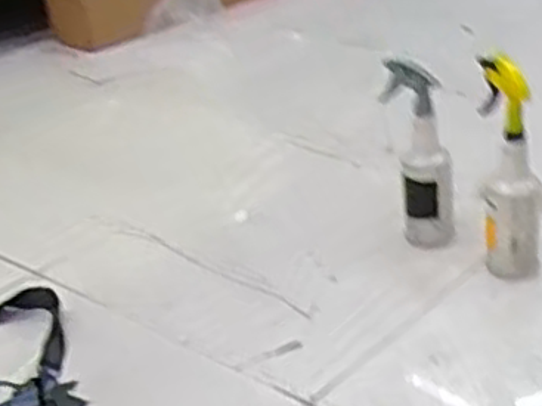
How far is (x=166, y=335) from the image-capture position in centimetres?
136.7

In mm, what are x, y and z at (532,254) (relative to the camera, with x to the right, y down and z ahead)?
(409, 80, 1375)

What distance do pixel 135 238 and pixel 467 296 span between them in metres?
0.621

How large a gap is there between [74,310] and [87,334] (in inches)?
3.94

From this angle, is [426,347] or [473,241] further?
[473,241]

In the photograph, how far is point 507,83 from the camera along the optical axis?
4.322ft

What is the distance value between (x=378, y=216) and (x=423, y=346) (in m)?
0.431

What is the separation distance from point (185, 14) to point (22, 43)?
444mm

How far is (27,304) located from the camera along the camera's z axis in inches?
59.52

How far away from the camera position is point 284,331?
1.345m

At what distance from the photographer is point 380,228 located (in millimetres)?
1626

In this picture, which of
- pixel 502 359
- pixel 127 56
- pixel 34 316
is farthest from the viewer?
pixel 127 56

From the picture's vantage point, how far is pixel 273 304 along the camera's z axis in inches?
55.26

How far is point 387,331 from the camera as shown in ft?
4.331

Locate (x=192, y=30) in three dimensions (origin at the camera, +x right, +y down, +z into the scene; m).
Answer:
(-0.220, -0.510, 2.801)

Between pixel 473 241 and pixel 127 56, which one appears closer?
pixel 473 241

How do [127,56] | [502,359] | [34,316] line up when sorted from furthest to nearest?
[127,56] > [34,316] > [502,359]

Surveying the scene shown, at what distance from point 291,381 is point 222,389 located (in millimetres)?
103

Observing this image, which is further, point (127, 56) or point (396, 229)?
point (127, 56)

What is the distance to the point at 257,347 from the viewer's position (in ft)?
4.350

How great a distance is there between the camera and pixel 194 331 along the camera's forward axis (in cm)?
138.9

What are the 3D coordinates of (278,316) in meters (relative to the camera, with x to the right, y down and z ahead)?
(0.012, 0.172, 1.378)

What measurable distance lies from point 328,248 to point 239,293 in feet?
0.627
